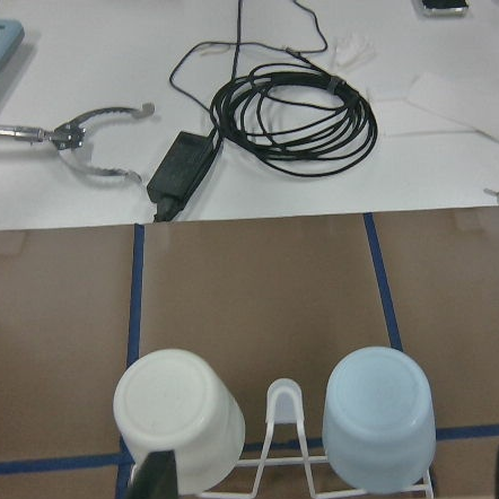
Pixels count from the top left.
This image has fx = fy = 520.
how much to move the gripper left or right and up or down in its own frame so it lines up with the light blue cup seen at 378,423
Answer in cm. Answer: 3.6 to the right, 4.3 down
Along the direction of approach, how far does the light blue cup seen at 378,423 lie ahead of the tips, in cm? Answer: 13.9
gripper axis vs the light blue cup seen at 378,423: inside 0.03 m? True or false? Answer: False
